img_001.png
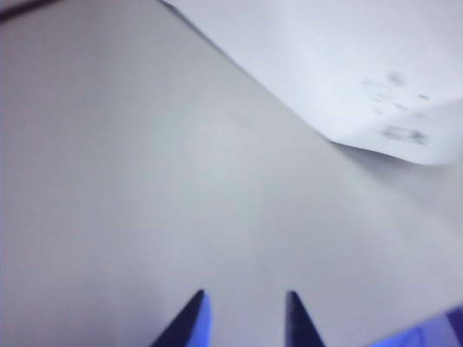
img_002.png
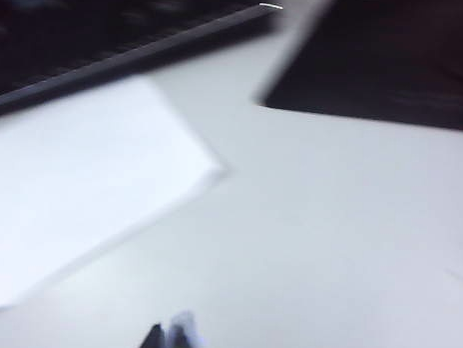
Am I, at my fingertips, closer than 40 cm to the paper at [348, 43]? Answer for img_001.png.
yes

